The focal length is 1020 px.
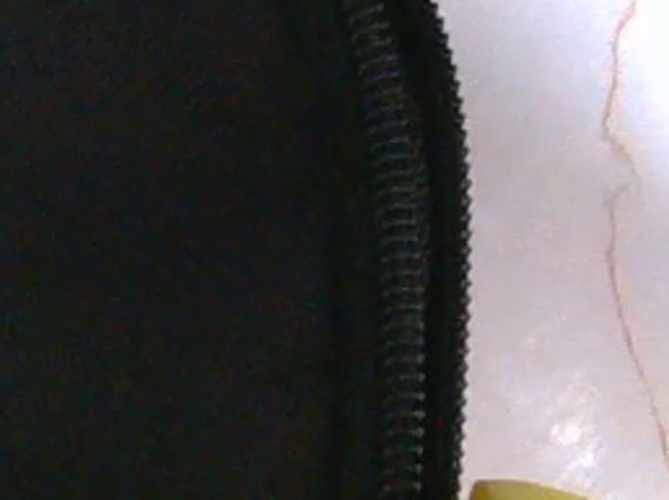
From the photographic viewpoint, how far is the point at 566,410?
8.10 inches

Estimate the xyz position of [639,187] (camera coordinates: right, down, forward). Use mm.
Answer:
(61, -13, 214)

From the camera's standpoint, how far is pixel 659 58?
0.713 feet

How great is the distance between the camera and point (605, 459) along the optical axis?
20.8 centimetres

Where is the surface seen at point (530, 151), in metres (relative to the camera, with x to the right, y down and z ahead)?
(0.038, -0.020, 0.206)

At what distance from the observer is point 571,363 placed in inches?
8.14

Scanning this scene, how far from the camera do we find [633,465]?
211 millimetres

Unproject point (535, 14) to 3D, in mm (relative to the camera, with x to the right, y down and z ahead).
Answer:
(40, -47, 207)

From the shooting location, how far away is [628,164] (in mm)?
214

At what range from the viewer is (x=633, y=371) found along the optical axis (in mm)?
212

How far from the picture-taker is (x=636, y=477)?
0.691 ft

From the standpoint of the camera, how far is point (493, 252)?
202 millimetres
